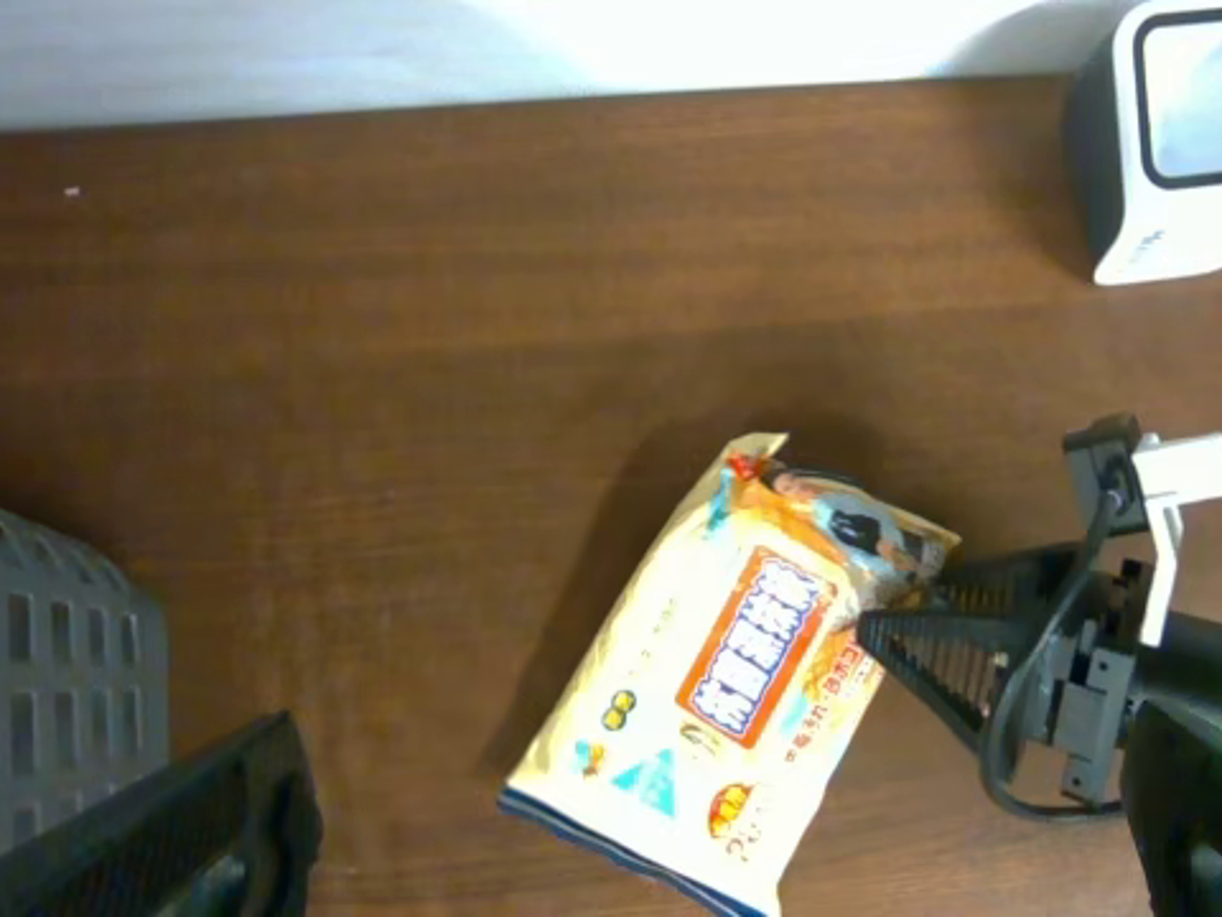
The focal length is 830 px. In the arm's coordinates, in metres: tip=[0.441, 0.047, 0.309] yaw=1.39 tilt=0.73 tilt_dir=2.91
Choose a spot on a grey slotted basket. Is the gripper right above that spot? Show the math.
Grey slotted basket: at (34, 625)
Where the gripper would land: (692, 705)
Offset right in the image ≈ -0.246 m
Offset up in the image ≈ 0.025 m
Image right, in the arm's axes = (cos(yaw), sin(yaw)) = (cos(1.39), sin(1.39)) = (0.180, 0.984)
Image up, in the arm's axes = (-sin(yaw), cos(yaw)) = (-0.984, 0.180)
Move = offset right * image right + offset up * image up = -0.246 * (0.180, 0.984) + 0.025 * (-0.984, 0.180) = (-0.069, -0.238) m
New position = tip + move = (0.441, 0.047) + (-0.069, -0.238) = (0.372, -0.191) m
Distance to move = sqrt((-0.069)^2 + (-0.238)^2) = 0.248 m
Lined up (within 0.02 m)? 0.248 >= 0.02, so no
